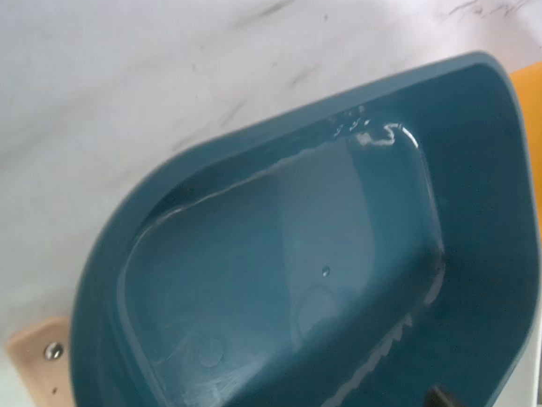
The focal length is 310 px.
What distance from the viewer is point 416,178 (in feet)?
0.774

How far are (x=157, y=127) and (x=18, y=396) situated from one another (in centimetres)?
10.7

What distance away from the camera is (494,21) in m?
0.321

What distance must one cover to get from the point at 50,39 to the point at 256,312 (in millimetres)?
137

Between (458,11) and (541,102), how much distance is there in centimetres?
9.8

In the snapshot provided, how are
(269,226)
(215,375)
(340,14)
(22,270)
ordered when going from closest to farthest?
1. (22,270)
2. (215,375)
3. (269,226)
4. (340,14)

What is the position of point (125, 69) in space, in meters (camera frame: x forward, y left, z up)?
(0.131, 0.059, 0.051)

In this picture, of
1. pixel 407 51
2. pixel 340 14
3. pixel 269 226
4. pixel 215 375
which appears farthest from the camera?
pixel 407 51

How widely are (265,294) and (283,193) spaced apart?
2.01 inches

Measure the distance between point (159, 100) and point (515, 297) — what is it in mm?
243

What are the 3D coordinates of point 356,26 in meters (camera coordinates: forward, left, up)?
(0.209, -0.054, 0.105)

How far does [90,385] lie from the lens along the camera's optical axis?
0.068m

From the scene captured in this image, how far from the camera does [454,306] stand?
22.4 centimetres

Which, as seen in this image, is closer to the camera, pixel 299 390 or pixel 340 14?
pixel 299 390

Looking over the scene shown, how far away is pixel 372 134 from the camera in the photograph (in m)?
0.210

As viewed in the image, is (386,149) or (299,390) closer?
(299,390)

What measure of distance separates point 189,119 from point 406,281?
0.180m

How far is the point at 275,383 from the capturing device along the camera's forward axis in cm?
16.2

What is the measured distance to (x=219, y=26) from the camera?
0.508 feet

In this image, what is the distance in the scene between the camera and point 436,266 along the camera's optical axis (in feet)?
0.808

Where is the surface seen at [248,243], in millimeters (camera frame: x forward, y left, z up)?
(158, 11, -19)

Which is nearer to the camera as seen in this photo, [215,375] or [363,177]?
[215,375]

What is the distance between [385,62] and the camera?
22.3 centimetres
